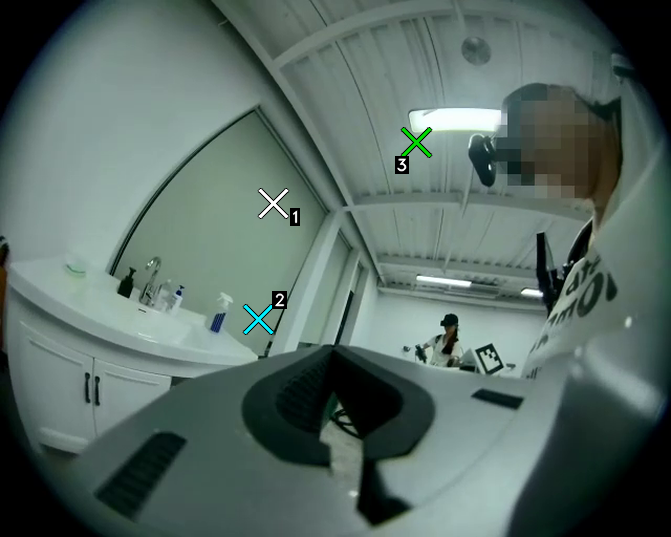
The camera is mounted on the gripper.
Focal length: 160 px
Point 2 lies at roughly 1.47 metres from the camera.
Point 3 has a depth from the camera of 1.29 metres.
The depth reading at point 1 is 1.46 metres.
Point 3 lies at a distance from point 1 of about 1.63 metres.
